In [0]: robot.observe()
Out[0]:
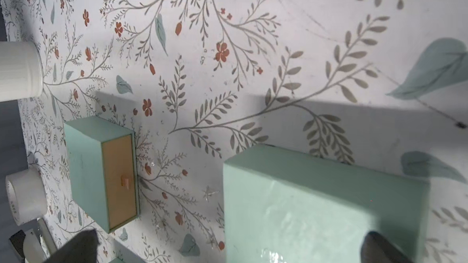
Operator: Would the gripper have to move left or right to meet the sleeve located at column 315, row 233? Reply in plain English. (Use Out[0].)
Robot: Right, I think.
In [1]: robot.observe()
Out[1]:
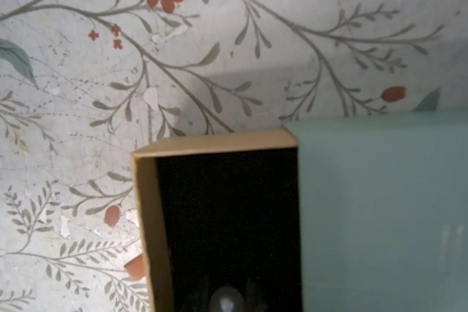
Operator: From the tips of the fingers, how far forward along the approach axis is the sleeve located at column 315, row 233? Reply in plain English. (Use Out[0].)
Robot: Around 0.017 m forward.
